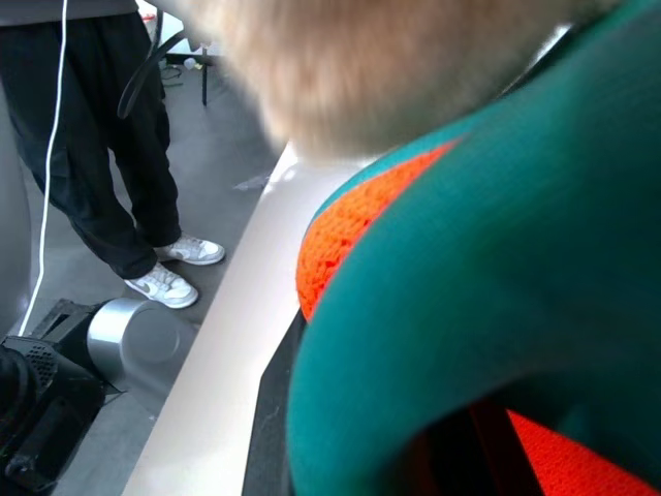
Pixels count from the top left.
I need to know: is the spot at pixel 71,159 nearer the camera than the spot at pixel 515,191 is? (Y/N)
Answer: N
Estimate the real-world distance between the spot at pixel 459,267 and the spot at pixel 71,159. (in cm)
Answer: 95.0
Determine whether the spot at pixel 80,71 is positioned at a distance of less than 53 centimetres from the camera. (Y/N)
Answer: N
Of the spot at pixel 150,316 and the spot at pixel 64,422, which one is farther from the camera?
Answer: spot at pixel 150,316
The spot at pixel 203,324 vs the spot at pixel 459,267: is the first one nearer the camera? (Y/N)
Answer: N
